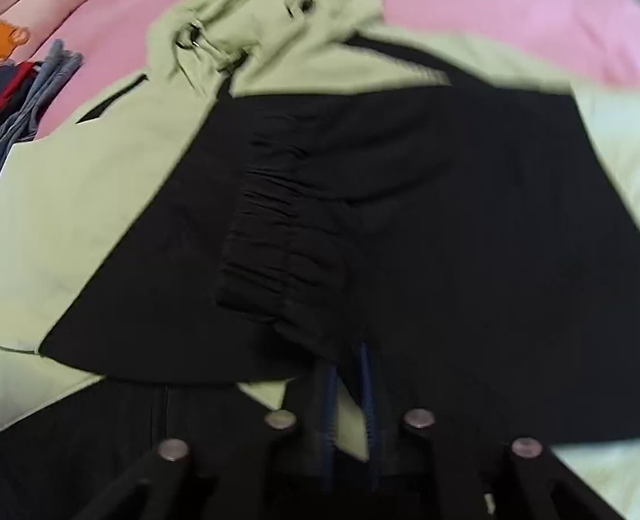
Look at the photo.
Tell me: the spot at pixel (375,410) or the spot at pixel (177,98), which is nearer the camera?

It looks like the spot at pixel (375,410) is nearer.

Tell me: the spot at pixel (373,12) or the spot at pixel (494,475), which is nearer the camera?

It looks like the spot at pixel (494,475) is nearer.

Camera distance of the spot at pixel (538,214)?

I'd estimate 6.1 in.

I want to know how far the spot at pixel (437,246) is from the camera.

I'd estimate 6.3 in.

